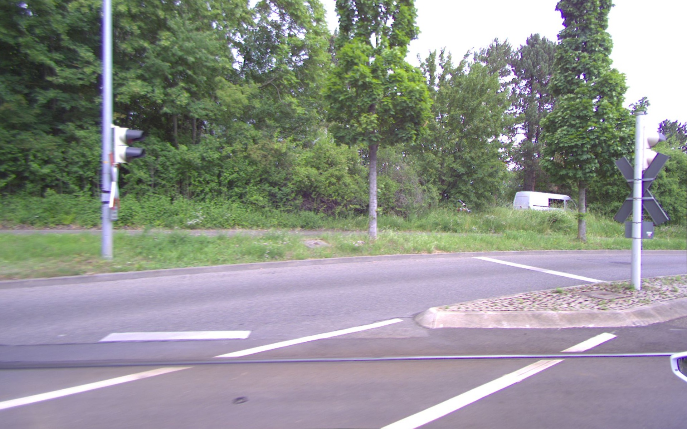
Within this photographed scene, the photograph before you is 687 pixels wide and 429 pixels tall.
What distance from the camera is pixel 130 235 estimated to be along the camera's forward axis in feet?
30.0

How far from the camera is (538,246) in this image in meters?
13.1

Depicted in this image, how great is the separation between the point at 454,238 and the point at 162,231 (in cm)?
954

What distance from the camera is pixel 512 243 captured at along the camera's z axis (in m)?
13.0

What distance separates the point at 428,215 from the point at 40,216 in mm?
15272

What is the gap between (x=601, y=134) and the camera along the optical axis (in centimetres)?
1367

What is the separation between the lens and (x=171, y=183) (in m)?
13.6

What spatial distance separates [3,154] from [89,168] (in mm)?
2406

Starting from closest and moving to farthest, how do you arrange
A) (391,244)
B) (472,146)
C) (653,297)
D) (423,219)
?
(653,297)
(391,244)
(423,219)
(472,146)

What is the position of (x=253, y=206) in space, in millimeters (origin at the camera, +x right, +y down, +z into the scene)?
(-3838, -425, 14536)

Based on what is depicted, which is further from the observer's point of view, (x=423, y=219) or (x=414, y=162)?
(x=414, y=162)

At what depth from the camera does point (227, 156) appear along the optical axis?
14317 mm

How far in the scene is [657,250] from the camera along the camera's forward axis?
46.4ft

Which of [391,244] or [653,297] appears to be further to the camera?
[391,244]

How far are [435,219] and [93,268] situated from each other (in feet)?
47.6

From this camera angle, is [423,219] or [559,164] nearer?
[559,164]

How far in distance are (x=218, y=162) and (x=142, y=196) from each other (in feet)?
10.2

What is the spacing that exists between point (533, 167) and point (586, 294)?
31.4 metres

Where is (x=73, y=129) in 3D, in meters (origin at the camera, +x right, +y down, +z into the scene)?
(-9.25, -2.84, 11.95)

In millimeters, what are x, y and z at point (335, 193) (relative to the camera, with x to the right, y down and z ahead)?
(-528, -1047, 16575)

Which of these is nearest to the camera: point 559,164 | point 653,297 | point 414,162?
point 653,297

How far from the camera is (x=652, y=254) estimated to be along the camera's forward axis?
43.2ft

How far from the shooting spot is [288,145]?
15730 millimetres
